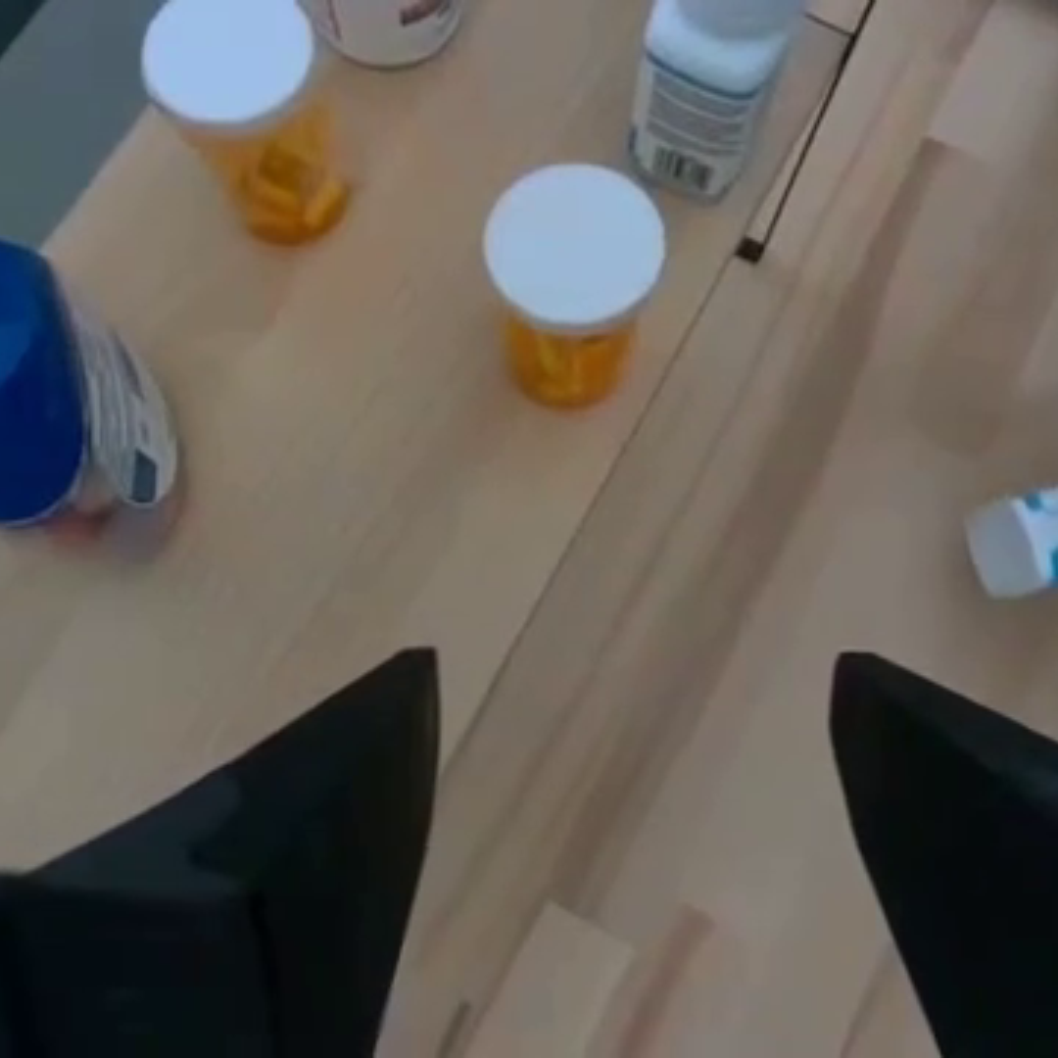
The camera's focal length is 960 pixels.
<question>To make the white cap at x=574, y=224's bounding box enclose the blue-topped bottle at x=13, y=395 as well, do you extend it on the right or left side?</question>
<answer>left</answer>
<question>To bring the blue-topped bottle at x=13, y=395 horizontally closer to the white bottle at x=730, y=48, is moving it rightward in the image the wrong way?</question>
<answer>no</answer>
